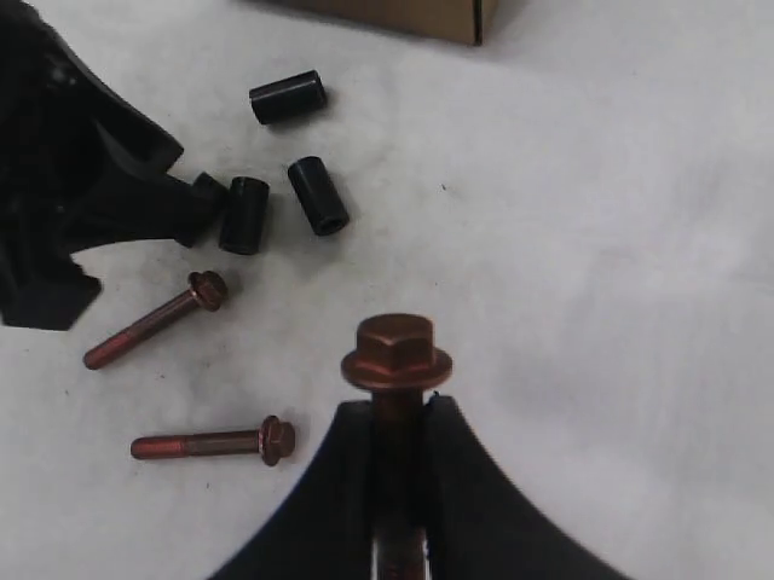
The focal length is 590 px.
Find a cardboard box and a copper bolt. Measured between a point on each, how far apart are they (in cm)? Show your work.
Cardboard box: at (461, 21), depth ~ 26.7 cm
Copper bolt: at (208, 293), depth ~ 25.8 cm
Difference across the image ~ 16.4 cm
Depth difference = 26.7 - 25.8 = 0.9 cm
Straight-line distance = sqrt(difference across the image**2 + depth difference**2) = sqrt(16.4**2 + 0.9**2) = 16.4 cm
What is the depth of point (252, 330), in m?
0.258
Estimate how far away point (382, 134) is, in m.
0.272
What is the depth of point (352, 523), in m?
0.078
